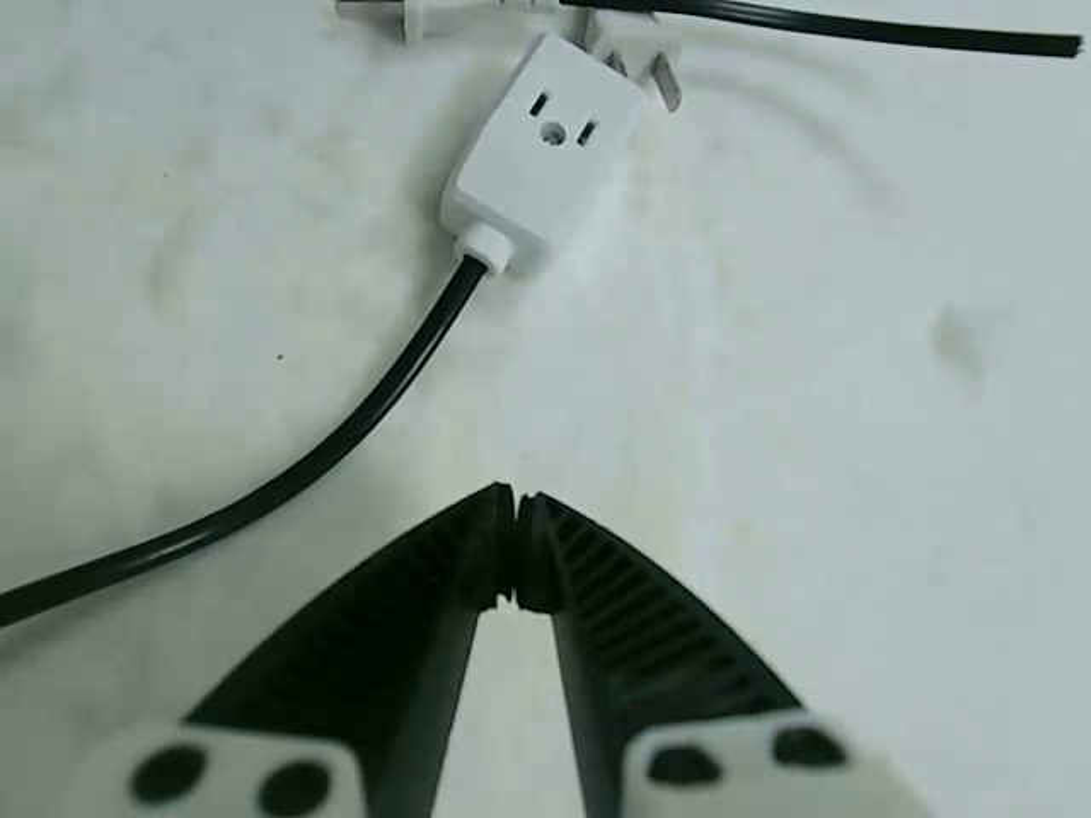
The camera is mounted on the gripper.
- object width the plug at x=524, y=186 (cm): 2.7
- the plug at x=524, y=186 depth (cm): 15.9
